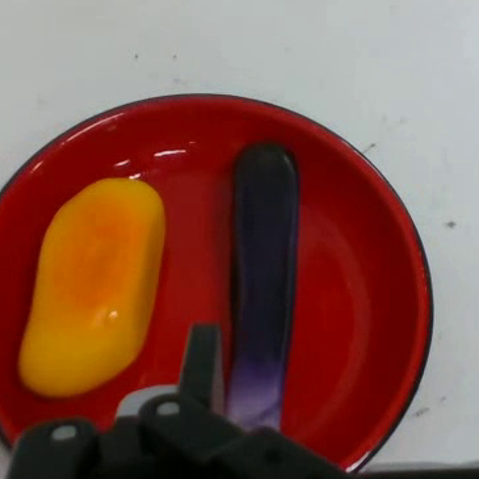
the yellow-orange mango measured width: 6.1 cm
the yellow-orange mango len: 11.8 cm
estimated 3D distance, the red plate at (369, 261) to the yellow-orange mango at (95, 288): 15.9 cm
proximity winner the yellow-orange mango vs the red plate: The yellow-orange mango
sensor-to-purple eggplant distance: 41.6 cm
